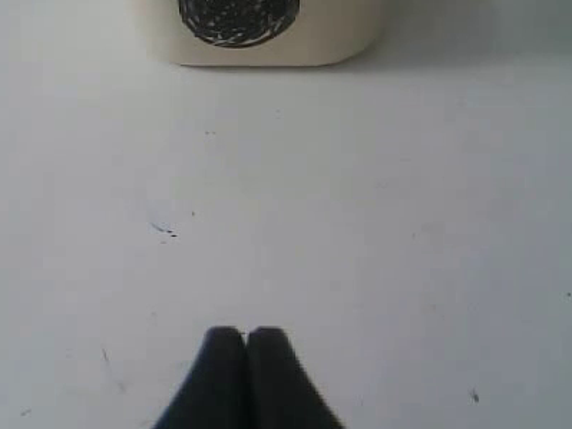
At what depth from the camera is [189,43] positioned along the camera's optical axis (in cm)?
40.4

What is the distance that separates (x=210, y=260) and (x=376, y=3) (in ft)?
0.62

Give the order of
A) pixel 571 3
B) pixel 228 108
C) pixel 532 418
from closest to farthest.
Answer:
pixel 532 418 < pixel 228 108 < pixel 571 3

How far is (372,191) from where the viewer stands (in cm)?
34.9

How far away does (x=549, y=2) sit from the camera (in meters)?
0.47

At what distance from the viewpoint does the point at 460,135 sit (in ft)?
1.24

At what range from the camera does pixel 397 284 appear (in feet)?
1.01

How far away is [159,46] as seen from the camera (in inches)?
16.28

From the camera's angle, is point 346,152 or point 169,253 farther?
point 346,152

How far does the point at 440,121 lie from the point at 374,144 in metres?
0.04

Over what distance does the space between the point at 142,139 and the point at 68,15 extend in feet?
0.50

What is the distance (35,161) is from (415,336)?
21.4 cm

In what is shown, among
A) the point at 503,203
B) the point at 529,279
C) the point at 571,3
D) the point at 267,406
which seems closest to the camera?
the point at 267,406

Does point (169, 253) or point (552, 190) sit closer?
point (169, 253)

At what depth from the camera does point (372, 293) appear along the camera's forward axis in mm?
303

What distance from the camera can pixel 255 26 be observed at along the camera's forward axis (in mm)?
394

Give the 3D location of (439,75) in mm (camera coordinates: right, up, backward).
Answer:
(89, 81, -419)

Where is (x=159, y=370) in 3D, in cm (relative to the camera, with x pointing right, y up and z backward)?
(-4.9, -6.1, -27.4)

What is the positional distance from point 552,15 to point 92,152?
0.993 feet

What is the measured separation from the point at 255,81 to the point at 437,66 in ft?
0.35

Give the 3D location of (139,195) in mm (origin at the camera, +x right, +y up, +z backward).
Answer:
(-73, 9, -346)

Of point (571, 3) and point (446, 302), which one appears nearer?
point (446, 302)

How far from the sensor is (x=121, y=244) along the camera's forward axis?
322 millimetres
